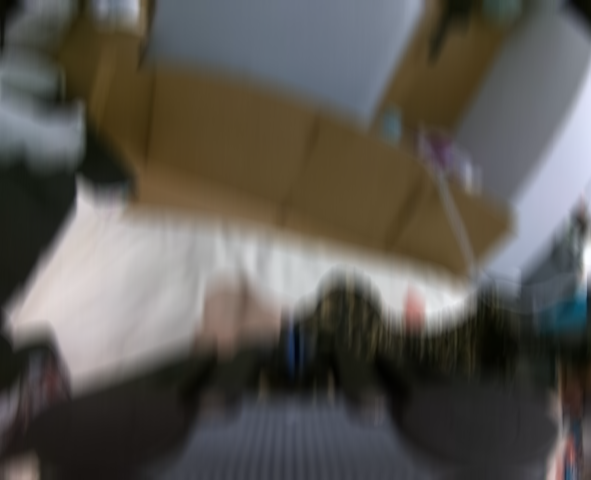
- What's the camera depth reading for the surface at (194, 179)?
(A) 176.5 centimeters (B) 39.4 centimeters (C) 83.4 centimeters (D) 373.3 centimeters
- B
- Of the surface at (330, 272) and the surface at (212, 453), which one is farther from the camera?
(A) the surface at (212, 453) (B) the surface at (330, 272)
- B
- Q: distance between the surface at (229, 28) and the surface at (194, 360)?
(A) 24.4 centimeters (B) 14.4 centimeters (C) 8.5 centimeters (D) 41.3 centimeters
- D
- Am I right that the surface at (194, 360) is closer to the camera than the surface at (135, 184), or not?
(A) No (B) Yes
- B
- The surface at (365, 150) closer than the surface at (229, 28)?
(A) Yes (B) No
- B
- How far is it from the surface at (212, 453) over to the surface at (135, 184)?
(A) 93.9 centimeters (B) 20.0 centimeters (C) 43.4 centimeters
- C
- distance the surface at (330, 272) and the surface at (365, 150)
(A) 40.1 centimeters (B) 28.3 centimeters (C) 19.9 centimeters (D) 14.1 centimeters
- C
